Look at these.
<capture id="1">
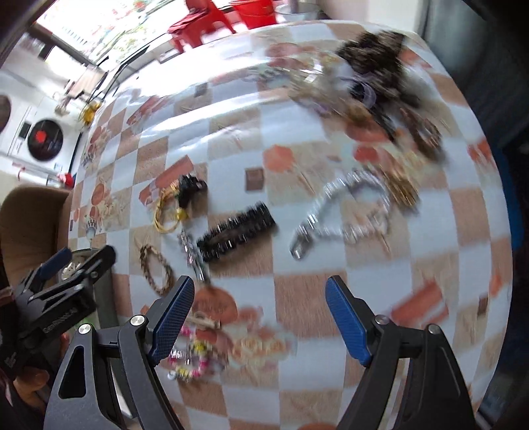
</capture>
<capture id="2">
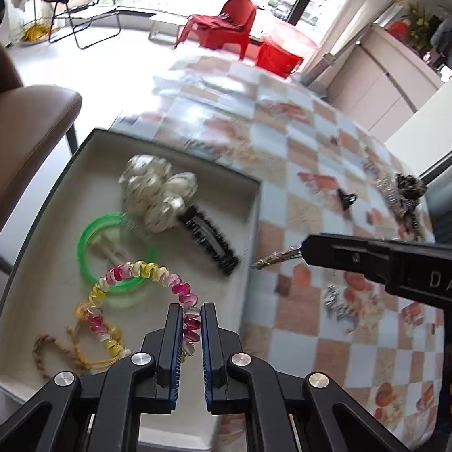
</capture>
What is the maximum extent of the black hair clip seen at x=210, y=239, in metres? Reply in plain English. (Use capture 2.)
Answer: Roughly 0.080 meters at its longest.
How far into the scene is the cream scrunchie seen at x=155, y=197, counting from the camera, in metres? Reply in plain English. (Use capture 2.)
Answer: Approximately 0.219 meters.
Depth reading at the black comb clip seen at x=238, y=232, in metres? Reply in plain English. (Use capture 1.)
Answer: 0.191 meters or so.
